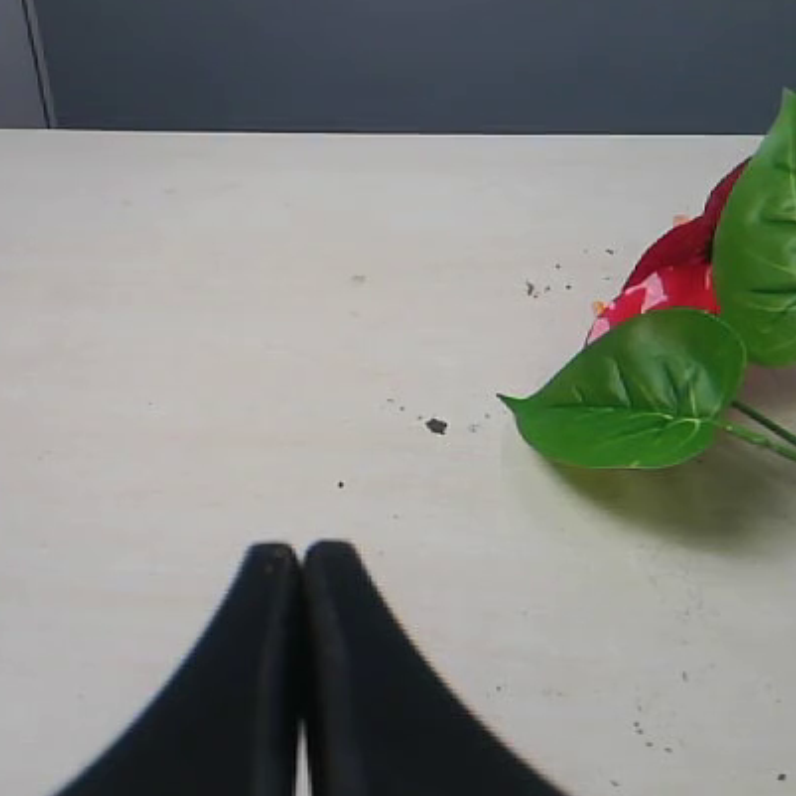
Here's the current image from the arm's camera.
What is the forward (approach-axis) distance from the jaw tips to the flower at [669, 276]?
(a) 26.8 centimeters
(b) 16.5 centimeters
(c) 10.2 centimeters
Answer: a
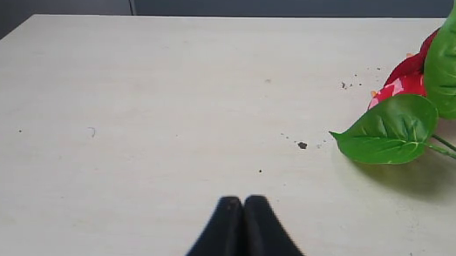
What is the forward (approach-axis) distance from the jaw tips to the flower at [404, 79]?
(a) 27.1 centimeters
(b) 50.6 centimeters
(c) 94.5 centimeters
(d) 176.4 centimeters
Answer: a
